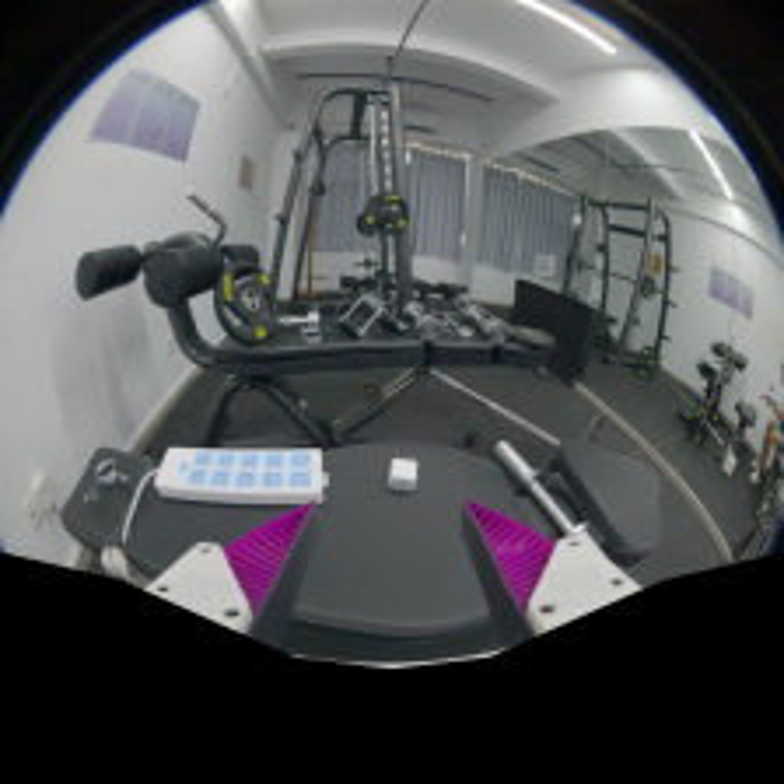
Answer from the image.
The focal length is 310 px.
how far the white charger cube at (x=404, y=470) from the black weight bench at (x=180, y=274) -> The distance is about 24.5 inches.
